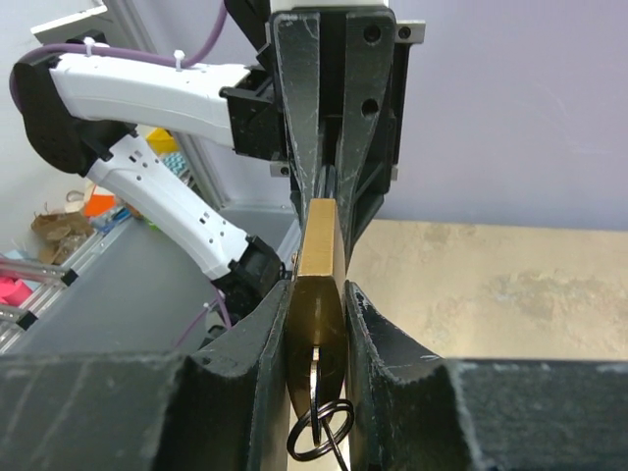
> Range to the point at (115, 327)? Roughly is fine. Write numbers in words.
Six hundred sixty-six millimetres.
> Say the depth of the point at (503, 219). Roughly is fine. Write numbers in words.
Six hundred seventy-one millimetres.
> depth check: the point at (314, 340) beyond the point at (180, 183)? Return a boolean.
False
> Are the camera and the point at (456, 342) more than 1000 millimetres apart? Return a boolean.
False
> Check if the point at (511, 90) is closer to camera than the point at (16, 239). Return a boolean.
True
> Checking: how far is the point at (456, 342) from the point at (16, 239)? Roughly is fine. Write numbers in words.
Two thousand three hundred six millimetres.
